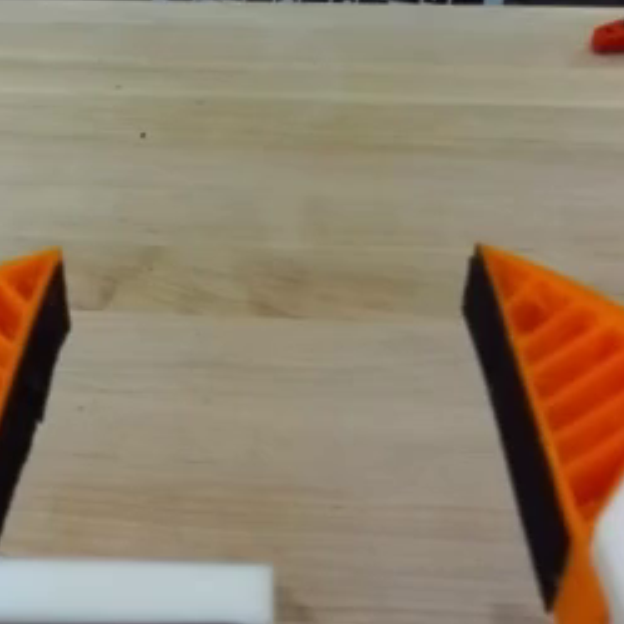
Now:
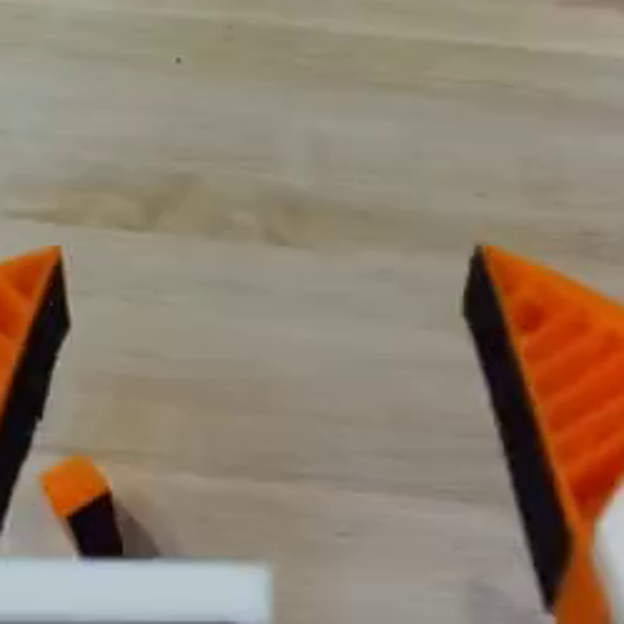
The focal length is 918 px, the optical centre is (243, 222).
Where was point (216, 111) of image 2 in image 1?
[188, 181]
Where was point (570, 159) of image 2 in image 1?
[622, 208]
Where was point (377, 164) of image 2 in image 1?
[387, 225]
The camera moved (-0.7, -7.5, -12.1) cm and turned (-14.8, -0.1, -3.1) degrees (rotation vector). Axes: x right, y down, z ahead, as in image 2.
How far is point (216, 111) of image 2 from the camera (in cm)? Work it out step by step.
Match in image 1: (188, 181)
Lens distortion: small
With the camera's turn undone = (188, 181) rotated by (14.8, 0.1, 3.1) degrees = (196, -68)
Shift in y = -68 − 111 = -179 px
Pixels from centre = -68 − 222 = -290 px
Depth = (focal length × move down − pixels from centre × move ahead) / shift = (918 × (-7.5) − (-290) × (-12.1)) / (-179) = (-6885 − 3509) / (-179) = -10394 / (-179) = 58.1 cm
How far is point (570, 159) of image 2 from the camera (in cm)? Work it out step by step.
Match in image 1: (622, 208)
Lens distortion: small
With the camera's turn undone = (622, 208) rotated by (14.8, 0.1, 3.1) degrees = (644, -14)
Shift in y = -14 − 159 = -173 px
Pixels from centre = -14 − 222 = -236 px
Depth = (focal length × move down − pixels from centre × move ahead) / shift = (918 × (-7.5) − (-236) × (-12.1)) / (-173) = (-6885 − 2855.6) / (-173) = -9740.6 / (-173) = 56.3 cm
